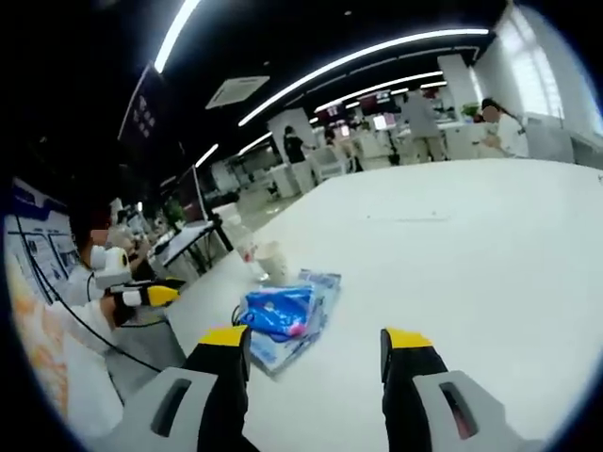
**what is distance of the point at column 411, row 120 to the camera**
2.23 meters

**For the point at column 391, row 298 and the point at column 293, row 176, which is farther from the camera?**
the point at column 293, row 176

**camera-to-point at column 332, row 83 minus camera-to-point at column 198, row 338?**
3.78 meters

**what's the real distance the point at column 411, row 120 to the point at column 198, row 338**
3.15 meters

